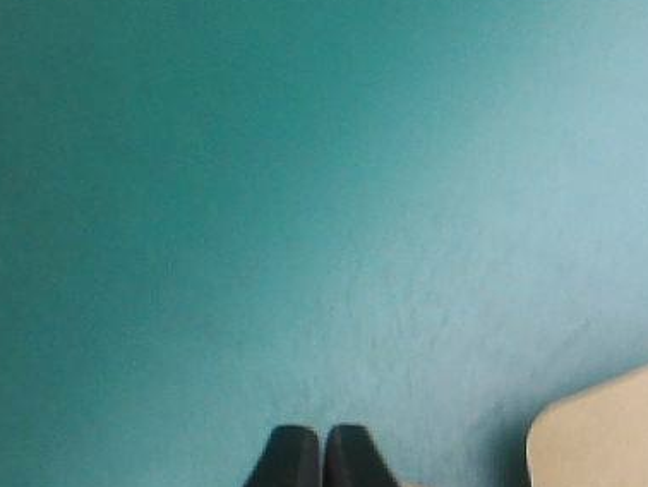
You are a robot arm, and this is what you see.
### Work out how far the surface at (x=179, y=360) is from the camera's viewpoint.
36.7cm

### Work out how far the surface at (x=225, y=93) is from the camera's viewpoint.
40.6cm

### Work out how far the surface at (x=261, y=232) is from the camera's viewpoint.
38.5cm

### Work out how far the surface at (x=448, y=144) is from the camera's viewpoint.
39.7cm

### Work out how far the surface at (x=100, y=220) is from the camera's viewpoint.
38.6cm

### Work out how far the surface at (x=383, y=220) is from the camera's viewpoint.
38.6cm

